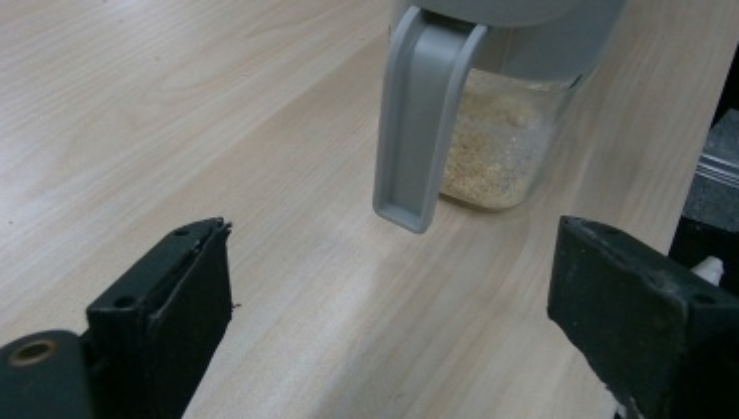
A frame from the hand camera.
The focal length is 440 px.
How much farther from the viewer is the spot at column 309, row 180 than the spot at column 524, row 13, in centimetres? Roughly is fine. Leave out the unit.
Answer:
10
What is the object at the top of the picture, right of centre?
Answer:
It is a clear container with a grey lid and handle, partly filled with light brown grains.
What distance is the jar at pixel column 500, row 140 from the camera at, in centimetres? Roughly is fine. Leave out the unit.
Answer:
16
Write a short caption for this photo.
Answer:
A robot gripper's two dark jaws are open on a wooden table near a clear container with a grey handle.
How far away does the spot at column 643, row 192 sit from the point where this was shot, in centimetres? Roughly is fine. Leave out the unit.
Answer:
21
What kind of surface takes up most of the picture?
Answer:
It is a light wood-grain tabletop.
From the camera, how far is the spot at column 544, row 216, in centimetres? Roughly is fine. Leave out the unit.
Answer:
20
